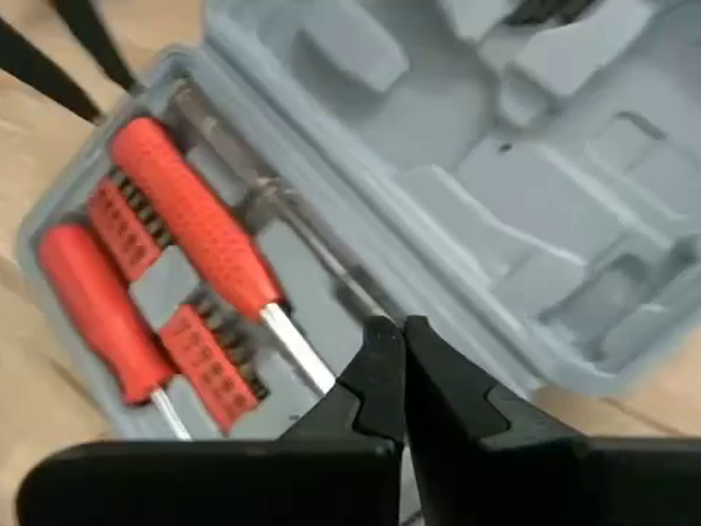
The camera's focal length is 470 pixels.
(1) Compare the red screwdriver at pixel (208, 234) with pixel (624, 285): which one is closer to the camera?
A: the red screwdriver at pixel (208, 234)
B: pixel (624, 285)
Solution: B
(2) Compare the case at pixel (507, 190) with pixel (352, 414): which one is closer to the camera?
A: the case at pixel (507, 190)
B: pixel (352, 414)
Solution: B
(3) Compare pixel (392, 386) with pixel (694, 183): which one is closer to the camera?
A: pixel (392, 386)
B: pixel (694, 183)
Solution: A
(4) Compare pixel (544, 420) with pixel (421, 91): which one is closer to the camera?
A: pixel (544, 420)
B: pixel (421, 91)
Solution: A
